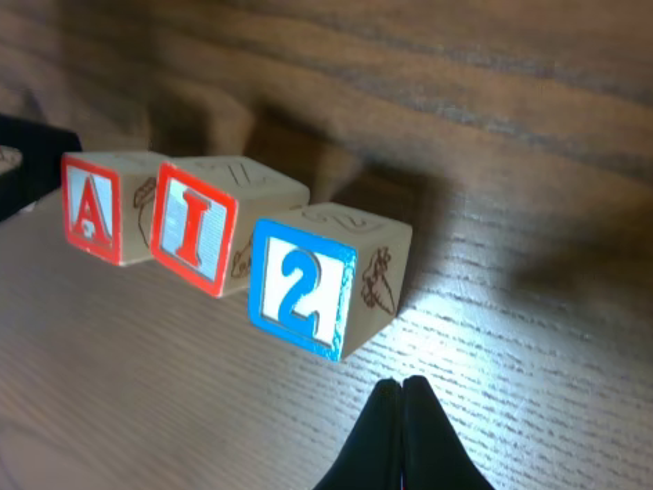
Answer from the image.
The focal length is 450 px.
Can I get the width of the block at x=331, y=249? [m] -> roughly 0.040 m
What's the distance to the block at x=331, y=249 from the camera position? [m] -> roughly 0.100 m
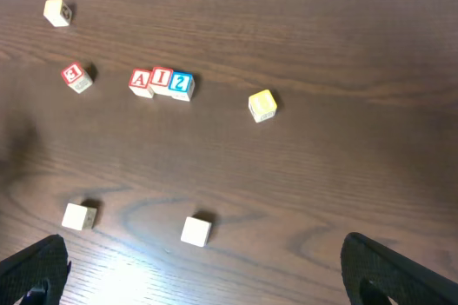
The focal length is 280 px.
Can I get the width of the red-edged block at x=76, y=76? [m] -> roughly 0.034 m
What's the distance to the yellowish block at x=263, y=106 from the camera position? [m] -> roughly 0.380 m
